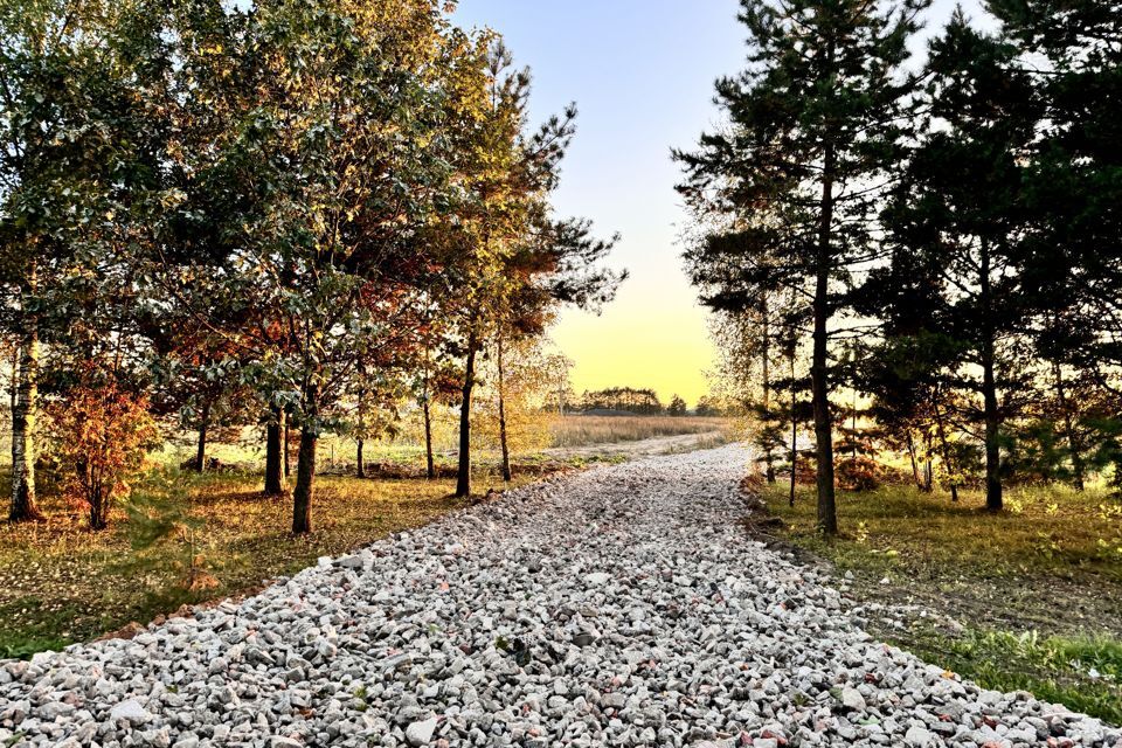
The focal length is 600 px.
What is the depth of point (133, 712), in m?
4.039
